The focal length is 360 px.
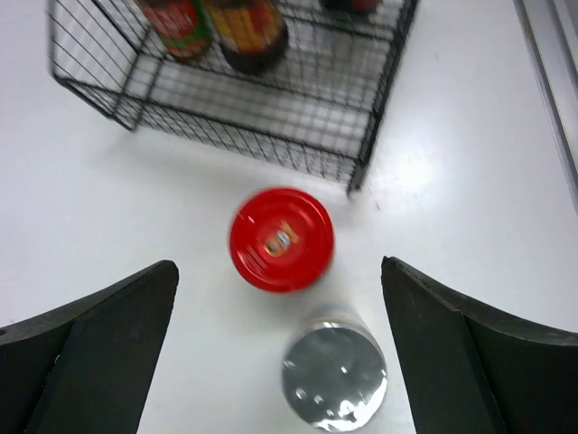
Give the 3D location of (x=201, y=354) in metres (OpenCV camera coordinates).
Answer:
(-0.085, 0.129, 0.339)

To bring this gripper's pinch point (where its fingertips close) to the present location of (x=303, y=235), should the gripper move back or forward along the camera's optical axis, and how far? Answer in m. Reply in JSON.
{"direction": "forward", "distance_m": 0.067}

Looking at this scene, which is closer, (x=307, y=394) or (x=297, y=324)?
(x=307, y=394)

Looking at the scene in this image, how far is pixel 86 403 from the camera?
84mm

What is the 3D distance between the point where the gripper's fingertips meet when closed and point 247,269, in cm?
7.4

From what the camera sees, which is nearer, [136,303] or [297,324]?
[136,303]

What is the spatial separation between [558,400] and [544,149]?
1.177ft

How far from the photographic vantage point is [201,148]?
14.68 inches

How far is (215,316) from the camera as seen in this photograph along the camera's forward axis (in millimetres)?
344

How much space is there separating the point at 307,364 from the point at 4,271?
360mm

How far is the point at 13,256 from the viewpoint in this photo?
14.72 inches

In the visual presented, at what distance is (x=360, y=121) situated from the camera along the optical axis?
36.0 cm

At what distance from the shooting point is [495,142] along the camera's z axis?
0.343 metres

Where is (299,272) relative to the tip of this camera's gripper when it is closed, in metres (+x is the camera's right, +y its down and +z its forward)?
(0.010, 0.012, 0.065)

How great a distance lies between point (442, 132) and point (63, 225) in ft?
1.315

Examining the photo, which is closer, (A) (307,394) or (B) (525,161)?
(A) (307,394)

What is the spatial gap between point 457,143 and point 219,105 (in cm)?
24.5

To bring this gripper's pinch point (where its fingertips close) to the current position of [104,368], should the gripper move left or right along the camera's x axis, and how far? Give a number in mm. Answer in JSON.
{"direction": "left", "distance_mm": 43}

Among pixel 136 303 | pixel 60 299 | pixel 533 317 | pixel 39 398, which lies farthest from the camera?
pixel 60 299

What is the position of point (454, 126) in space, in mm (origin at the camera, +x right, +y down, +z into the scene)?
(162, -92, 350)

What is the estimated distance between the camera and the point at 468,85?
0.355 meters

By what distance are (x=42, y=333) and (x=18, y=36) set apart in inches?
19.59

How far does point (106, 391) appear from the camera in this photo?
93mm

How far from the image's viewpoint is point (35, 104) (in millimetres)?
401

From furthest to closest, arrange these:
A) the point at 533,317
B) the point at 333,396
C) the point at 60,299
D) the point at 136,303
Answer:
the point at 60,299
the point at 533,317
the point at 333,396
the point at 136,303

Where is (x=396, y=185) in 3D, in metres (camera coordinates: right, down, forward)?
(0.102, -0.033, 0.346)

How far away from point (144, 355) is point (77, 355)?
3.8 cm
